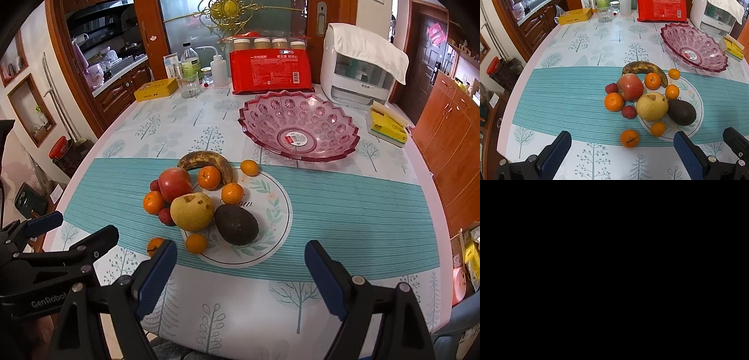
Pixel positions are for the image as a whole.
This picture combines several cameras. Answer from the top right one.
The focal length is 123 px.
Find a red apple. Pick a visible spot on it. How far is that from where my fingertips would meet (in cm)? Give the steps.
Where the fingertips would meet: pixel (620, 129), depth: about 13.1 cm
Red apple: pixel (630, 87), depth: about 27.3 cm
Forward = object depth - fingertip depth = 27.3 - 13.1 = 14.2 cm
Right of the fingertips: about 2.1 cm
Down from the fingertips: about -5.7 cm
Distance = sqrt(forward^2 + right^2 + down^2) = sqrt(14.2^2 + 2.1^2 + (-5.7)^2) = 15.4 cm
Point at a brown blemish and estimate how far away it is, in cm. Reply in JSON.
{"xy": [651, 97], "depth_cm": 26.3}
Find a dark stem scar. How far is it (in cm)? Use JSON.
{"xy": [629, 138], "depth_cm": 23.9}
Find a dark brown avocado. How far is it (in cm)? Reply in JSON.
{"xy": [681, 112], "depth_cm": 25.0}
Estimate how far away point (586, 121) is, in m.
0.293
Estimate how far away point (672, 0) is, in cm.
43.4
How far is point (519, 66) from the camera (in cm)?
108.6
